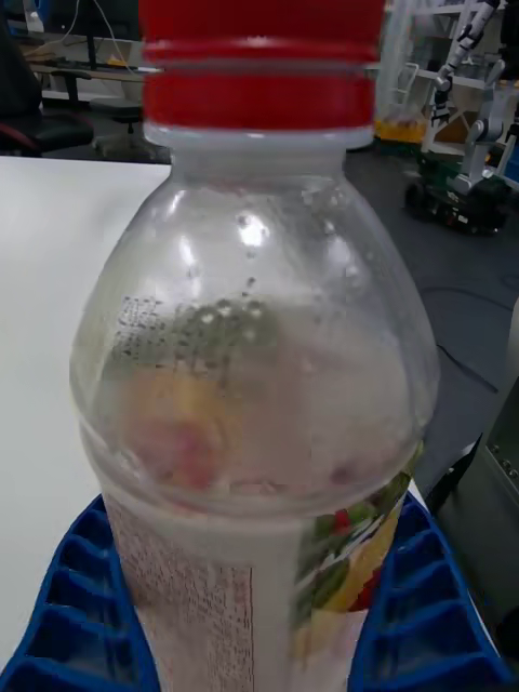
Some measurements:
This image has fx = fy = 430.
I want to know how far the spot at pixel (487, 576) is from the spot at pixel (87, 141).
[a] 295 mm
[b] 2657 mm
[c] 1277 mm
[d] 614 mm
[b] 2657 mm
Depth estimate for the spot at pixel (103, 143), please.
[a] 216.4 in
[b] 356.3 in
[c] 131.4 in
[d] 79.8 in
[c] 131.4 in
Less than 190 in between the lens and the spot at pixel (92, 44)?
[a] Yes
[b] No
[a] Yes
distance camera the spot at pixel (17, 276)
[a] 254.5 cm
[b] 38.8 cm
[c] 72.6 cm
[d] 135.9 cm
[b] 38.8 cm
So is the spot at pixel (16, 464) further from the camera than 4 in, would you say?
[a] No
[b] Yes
[b] Yes
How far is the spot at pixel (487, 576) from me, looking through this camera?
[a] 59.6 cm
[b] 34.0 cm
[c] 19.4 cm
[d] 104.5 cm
[b] 34.0 cm
